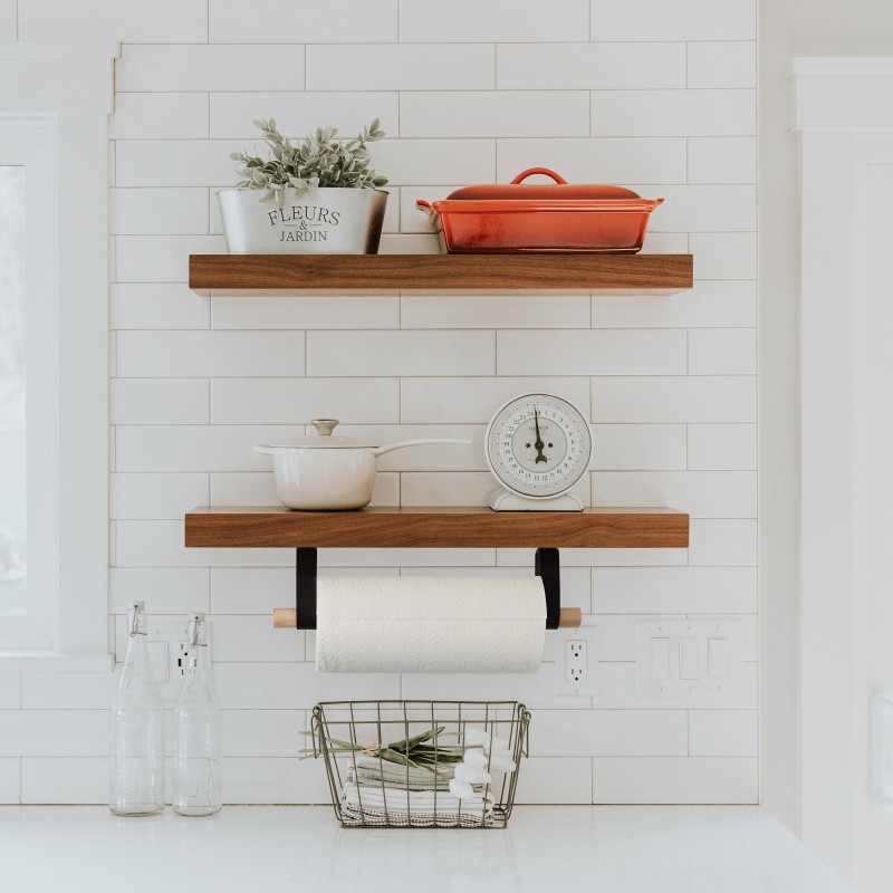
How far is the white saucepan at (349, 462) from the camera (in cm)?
147.0
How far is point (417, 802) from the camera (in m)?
1.479
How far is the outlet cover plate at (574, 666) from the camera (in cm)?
162.4
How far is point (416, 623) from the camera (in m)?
1.464
